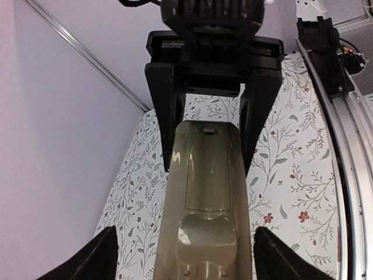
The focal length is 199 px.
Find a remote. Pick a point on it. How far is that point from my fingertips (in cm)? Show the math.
Where the fingertips would meet: pixel (185, 238), depth ≈ 9.4 cm
Remote: pixel (189, 257), depth ≈ 7.7 cm
Ahead = object depth − fingertip depth = 7.7 − 9.4 = -1.7 cm
Right of the fingertips ≈ 0.2 cm
Down from the fingertips ≈ 0.1 cm
Total distance = √(ahead² + right² + down²) = √((-1.7)² + 0.2² + 0.1²) = 1.7 cm
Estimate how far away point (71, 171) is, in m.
0.620
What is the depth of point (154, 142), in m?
0.702
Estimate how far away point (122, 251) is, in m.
0.470
